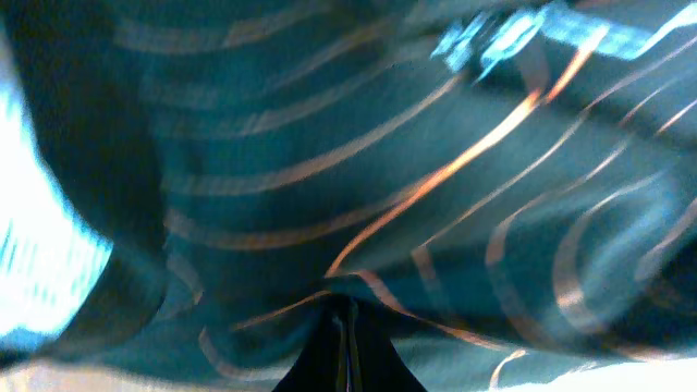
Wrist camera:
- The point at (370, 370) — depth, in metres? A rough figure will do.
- About 0.06 m
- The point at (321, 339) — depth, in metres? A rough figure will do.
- About 0.07 m
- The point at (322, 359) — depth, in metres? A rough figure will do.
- About 0.06 m
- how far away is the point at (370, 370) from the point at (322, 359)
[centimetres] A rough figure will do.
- About 1 cm
